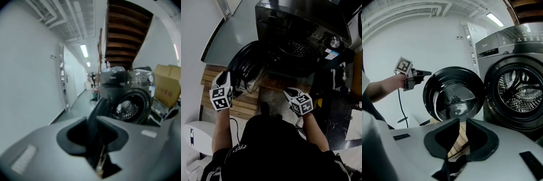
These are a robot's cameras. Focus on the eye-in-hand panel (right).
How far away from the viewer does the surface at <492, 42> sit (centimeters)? 21.1 cm
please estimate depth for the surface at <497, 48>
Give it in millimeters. 200 mm
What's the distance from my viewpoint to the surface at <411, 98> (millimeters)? 1107 mm
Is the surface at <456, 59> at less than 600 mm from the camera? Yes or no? No
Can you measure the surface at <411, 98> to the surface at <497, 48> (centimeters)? 147.7 cm
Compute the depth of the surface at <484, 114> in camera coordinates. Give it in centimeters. 55.4 cm
